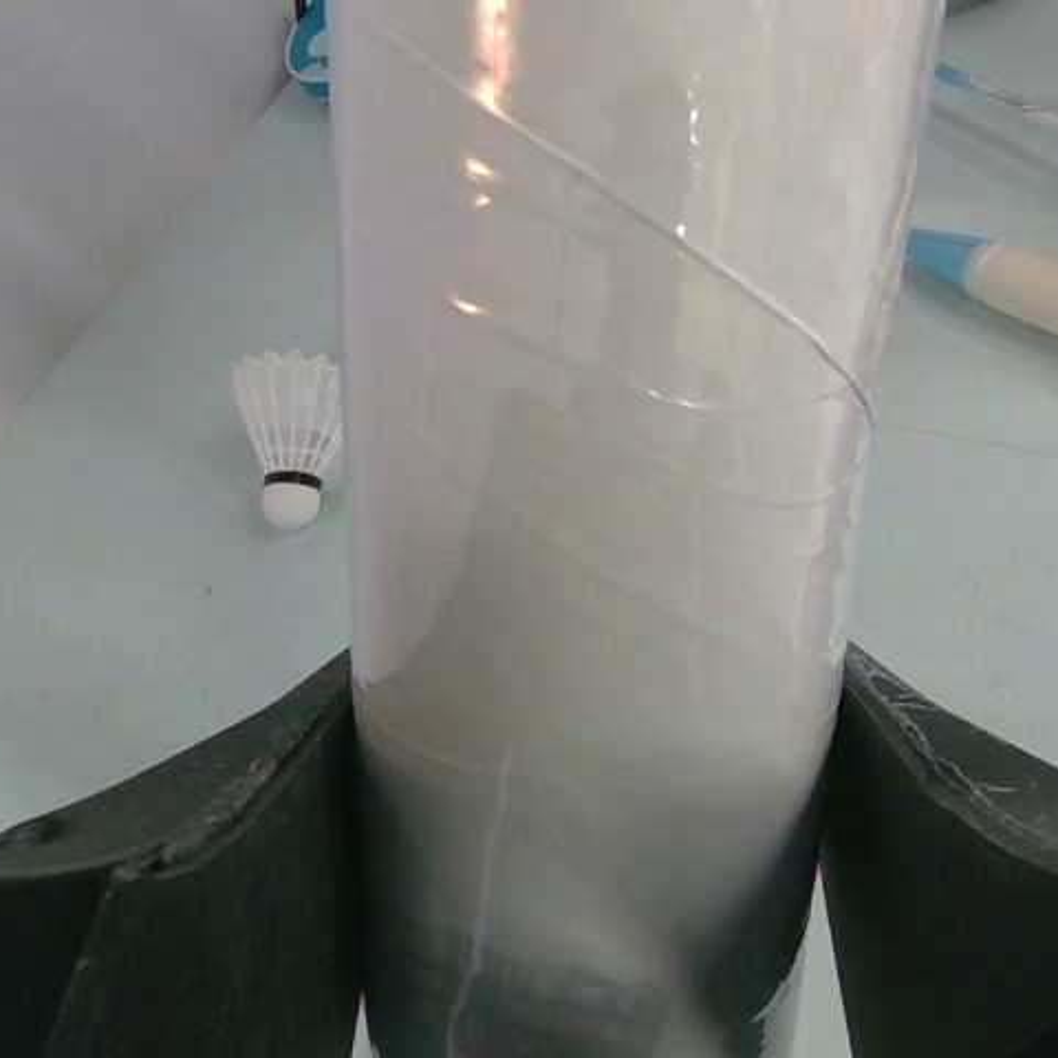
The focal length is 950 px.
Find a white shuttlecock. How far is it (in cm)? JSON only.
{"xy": [289, 413], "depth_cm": 44.8}
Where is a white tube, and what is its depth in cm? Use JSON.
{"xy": [627, 166], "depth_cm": 7.4}
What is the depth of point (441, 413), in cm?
8.3
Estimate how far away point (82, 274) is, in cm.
64.4
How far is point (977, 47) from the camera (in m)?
0.49
